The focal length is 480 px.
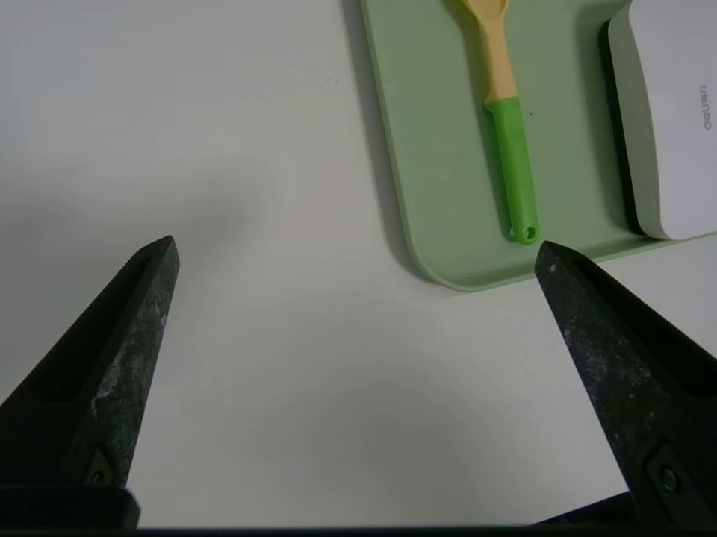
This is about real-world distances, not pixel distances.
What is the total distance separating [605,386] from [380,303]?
0.155 meters

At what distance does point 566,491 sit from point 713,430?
0.799 feet

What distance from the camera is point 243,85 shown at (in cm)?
22.8

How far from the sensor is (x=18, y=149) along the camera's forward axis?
200 mm

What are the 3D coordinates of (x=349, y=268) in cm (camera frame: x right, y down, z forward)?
(-0.5, 0.0, 24.5)

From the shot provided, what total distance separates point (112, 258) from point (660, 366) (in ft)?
0.685

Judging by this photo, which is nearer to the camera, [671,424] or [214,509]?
[671,424]

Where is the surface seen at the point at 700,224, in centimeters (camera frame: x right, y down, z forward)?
(18.1, -2.3, 27.0)

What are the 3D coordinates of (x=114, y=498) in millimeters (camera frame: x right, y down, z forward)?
(-31, 29, 58)

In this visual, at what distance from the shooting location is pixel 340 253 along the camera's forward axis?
243mm

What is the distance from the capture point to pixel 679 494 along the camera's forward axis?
8.0 cm

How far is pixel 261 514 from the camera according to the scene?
0.234 m

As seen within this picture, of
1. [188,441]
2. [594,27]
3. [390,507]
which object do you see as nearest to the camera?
[188,441]

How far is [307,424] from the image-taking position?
0.240 m

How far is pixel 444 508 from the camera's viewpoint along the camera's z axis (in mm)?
262

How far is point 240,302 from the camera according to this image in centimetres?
22.9

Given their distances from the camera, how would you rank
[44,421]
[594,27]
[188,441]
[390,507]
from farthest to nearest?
[594,27], [390,507], [188,441], [44,421]

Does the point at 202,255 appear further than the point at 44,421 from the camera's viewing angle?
Yes

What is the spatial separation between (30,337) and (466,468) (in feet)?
0.749

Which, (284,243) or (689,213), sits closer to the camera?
(284,243)

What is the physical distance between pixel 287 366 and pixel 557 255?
5.99 inches

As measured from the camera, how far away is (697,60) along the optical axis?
0.261 meters

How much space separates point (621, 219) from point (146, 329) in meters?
0.274
